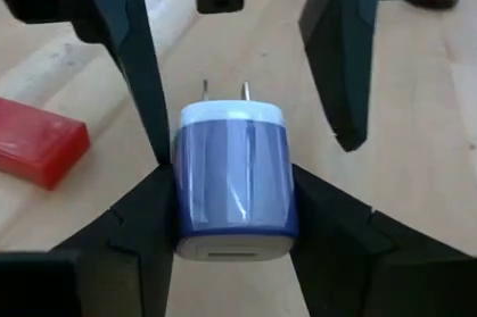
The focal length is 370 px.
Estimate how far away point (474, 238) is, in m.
0.15
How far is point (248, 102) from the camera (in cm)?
9.8
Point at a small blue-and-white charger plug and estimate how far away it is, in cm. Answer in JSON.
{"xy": [232, 182], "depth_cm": 8.4}
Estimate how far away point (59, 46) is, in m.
0.28
